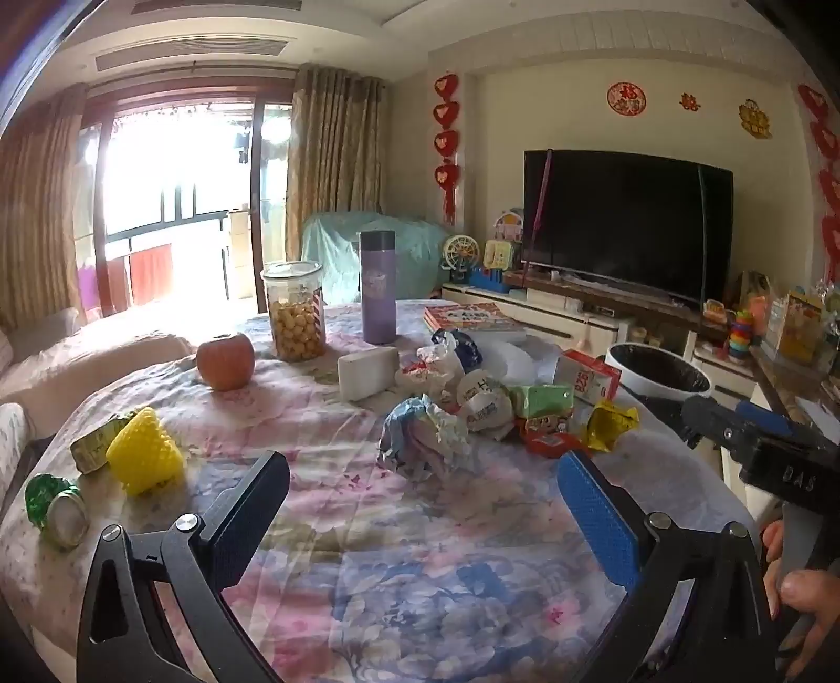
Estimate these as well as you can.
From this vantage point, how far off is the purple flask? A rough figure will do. 20 inches, roughly.
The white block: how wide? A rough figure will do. Somewhere near 2 inches.
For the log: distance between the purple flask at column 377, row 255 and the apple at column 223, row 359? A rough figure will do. Roughly 11 inches.
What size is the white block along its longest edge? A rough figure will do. It's 3 inches long.
